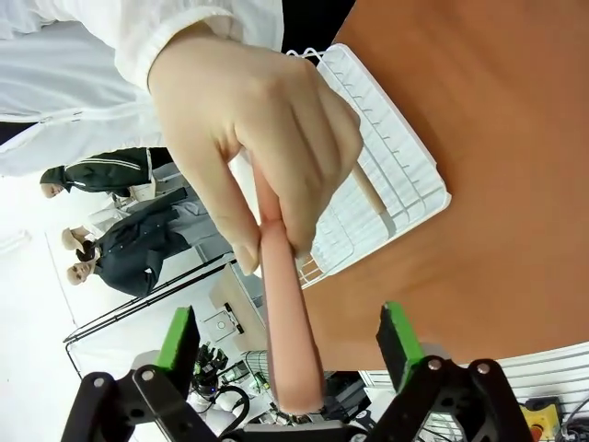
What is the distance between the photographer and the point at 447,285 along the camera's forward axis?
51.4 cm

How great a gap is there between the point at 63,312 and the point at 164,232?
2.964 m

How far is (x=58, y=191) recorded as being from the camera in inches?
80.87

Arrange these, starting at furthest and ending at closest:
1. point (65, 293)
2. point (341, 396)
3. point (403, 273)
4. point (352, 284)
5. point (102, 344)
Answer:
point (65, 293) > point (102, 344) > point (341, 396) > point (352, 284) > point (403, 273)

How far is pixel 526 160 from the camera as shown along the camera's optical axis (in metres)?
0.333

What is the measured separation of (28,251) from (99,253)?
3125 millimetres

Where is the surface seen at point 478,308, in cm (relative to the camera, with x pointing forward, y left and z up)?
(47.4, -29.7, -13.3)

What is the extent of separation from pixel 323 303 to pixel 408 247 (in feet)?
1.283

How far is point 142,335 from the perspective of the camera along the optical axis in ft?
9.945

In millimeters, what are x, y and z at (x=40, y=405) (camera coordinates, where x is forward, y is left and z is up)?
(2989, 3357, -2361)

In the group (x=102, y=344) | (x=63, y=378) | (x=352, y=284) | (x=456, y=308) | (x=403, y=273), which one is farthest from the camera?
(x=63, y=378)

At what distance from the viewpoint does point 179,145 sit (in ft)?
0.617

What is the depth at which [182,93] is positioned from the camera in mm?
181

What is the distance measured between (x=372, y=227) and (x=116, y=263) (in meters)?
2.069

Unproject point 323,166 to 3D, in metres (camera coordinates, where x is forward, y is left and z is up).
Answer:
(0.190, -0.016, 0.035)

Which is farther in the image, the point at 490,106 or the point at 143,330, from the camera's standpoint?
the point at 143,330

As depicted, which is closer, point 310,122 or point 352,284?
point 310,122

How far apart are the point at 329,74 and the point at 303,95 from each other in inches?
15.85

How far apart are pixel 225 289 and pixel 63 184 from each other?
1488 mm

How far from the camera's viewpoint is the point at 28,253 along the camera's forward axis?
12.656 ft

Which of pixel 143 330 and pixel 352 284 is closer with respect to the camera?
pixel 352 284

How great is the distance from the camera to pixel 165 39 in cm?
18.2

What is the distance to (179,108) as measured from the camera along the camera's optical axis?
18.4 centimetres
